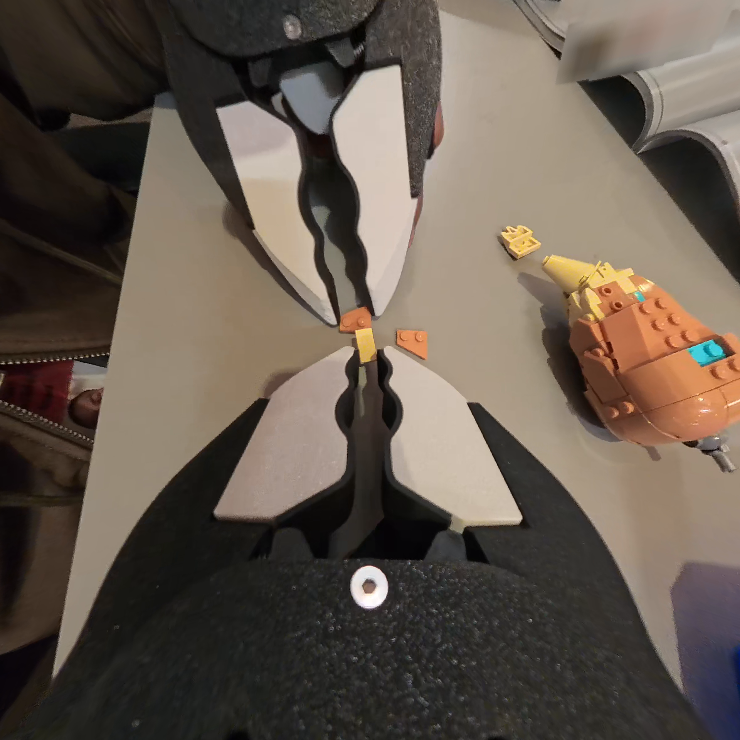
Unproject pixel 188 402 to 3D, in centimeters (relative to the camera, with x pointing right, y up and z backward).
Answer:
(-8.9, -1.6, -15.3)

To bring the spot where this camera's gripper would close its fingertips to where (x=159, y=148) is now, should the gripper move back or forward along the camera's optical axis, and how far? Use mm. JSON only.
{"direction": "forward", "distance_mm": 55}

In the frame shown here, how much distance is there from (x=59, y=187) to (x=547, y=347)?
31.0 cm

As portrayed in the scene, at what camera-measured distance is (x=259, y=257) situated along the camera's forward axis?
7.03 inches

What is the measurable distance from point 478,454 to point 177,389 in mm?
146

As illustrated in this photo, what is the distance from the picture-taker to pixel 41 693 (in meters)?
0.195

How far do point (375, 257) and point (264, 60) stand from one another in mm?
74

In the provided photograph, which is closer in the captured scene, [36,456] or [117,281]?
[36,456]

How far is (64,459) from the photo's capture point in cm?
17.3

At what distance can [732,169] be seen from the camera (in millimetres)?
169

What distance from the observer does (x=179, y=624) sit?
0.149ft

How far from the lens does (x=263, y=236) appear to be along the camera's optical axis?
0.133m

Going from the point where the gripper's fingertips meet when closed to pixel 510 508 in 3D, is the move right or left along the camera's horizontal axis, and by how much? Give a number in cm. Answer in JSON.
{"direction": "right", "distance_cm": 3.0}

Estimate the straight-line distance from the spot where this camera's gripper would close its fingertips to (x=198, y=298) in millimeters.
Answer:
102

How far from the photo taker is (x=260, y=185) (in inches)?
4.85

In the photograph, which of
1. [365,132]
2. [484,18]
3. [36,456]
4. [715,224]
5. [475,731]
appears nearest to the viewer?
[475,731]

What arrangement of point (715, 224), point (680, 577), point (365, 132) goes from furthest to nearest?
point (715, 224) → point (680, 577) → point (365, 132)

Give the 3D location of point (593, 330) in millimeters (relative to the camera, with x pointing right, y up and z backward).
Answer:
(97, 17, -135)

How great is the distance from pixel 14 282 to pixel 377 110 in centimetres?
20.1

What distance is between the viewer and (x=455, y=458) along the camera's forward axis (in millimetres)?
78

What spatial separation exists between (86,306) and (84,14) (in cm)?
15.8

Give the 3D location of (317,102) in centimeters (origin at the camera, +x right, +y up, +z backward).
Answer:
(-2.1, 10.9, -12.7)

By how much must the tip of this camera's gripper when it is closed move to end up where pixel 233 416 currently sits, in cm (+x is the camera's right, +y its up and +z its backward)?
(-6.6, -3.1, -0.7)

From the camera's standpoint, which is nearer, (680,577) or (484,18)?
(680,577)

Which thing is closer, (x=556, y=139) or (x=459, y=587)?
(x=459, y=587)

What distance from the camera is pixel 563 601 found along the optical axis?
2.06 inches

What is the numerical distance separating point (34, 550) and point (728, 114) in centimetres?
47.1
